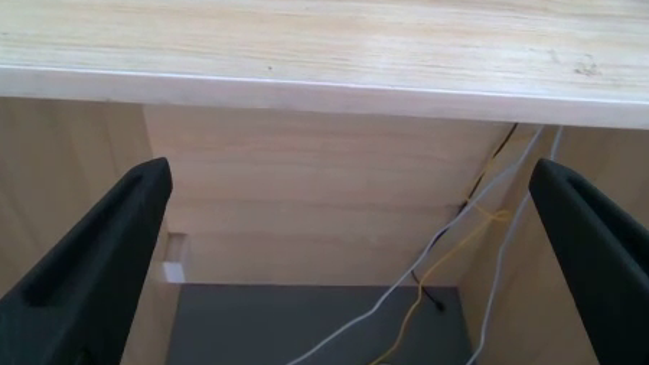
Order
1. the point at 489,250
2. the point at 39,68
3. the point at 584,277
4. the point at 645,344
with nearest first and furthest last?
1. the point at 645,344
2. the point at 584,277
3. the point at 39,68
4. the point at 489,250

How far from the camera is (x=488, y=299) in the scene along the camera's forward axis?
1.08 metres

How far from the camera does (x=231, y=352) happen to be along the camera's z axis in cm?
108.1

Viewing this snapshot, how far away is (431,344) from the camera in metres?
1.14

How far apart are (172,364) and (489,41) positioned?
3.293ft

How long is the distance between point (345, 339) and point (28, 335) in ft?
3.65

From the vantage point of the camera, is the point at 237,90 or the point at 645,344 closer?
the point at 645,344

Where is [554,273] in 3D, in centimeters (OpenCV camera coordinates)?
(40.6, 16.2, 84.7)

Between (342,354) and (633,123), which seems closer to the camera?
(633,123)

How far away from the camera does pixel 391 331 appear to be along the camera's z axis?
45.20 inches

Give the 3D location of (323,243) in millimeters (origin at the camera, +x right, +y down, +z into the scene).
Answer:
(-5, 141, 1099)

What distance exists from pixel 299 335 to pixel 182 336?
0.888ft

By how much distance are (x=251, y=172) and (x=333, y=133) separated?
0.596 ft

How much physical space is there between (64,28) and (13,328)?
0.25m

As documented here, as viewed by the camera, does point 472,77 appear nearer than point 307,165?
Yes

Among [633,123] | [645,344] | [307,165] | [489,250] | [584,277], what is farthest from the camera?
[489,250]

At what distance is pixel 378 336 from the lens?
3.732 ft

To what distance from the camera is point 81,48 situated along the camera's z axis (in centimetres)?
26.3

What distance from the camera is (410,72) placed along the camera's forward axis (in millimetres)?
273

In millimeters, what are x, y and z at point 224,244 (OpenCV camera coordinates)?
(-232, 143, 1084)

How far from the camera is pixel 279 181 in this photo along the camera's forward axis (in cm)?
94.6

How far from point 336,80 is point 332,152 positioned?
63.9 centimetres

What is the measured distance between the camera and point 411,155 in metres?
0.91
